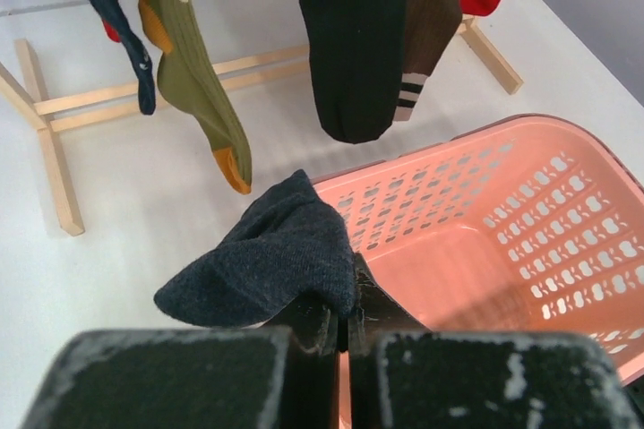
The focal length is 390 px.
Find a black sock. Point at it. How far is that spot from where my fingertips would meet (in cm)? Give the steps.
Where the fingertips would meet: at (345, 262), depth ≈ 14.9 cm
Black sock: at (354, 27), depth ≈ 26.5 cm
Forward = object depth - fingertip depth = 26.5 - 14.9 = 11.6 cm
Right of the fingertips ≈ 0.5 cm
Down from the fingertips ≈ -14.9 cm
Total distance = √(forward² + right² + down²) = √(11.6² + 0.5² + (-14.9)²) = 18.9 cm
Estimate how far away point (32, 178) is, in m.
0.417
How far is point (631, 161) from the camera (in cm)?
55.2
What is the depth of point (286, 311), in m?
0.088
